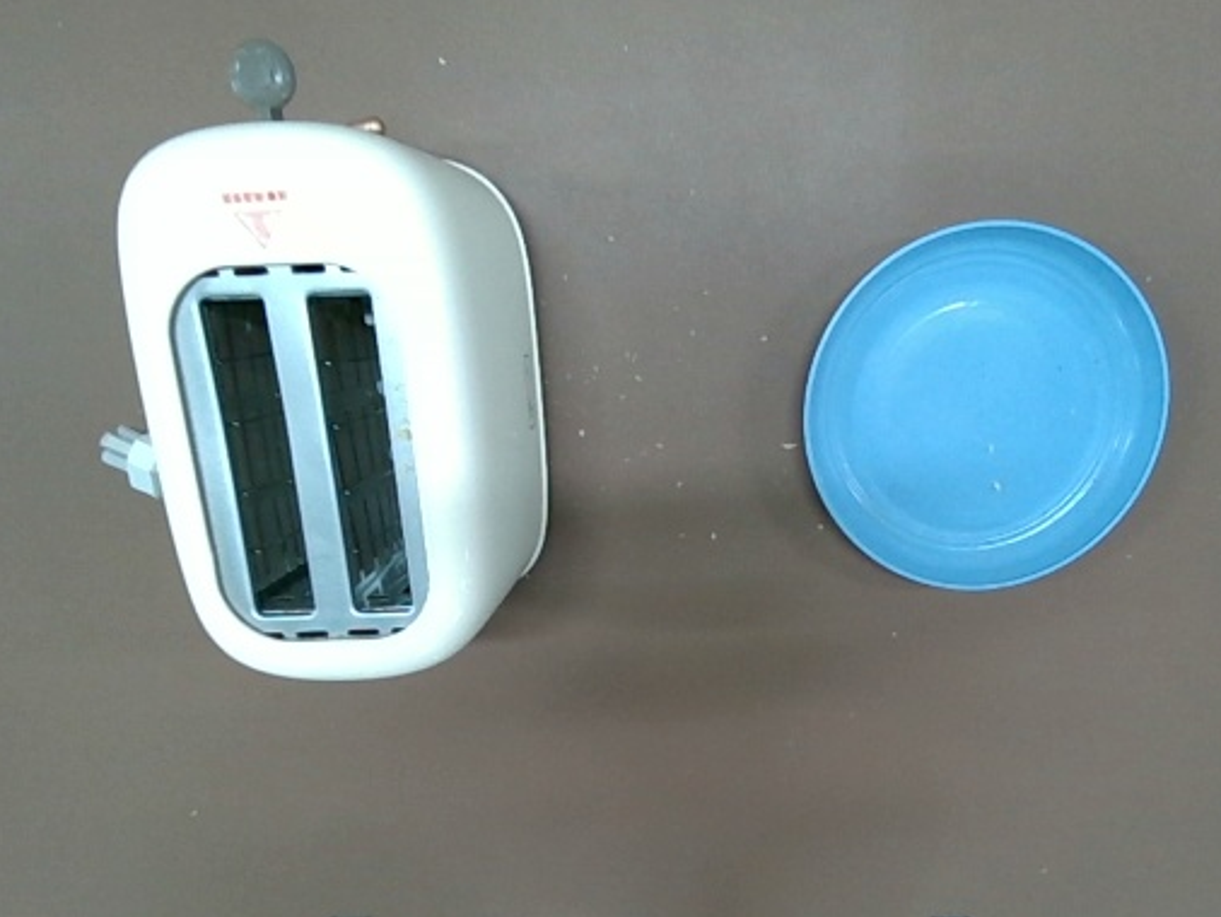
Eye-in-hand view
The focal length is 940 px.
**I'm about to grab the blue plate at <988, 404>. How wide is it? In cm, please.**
approx. 19.8 cm

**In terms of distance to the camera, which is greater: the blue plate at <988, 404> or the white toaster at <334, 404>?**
the blue plate

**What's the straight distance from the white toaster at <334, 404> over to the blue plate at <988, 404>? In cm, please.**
approx. 34.1 cm

